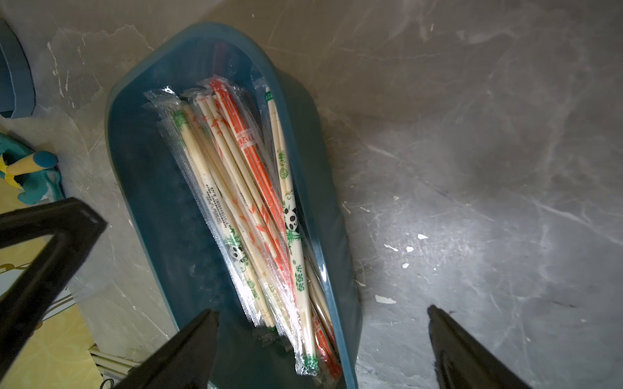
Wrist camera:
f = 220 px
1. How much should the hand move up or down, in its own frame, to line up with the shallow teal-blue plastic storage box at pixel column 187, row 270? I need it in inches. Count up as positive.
-2.2
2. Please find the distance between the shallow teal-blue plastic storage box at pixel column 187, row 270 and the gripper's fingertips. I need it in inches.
6.1
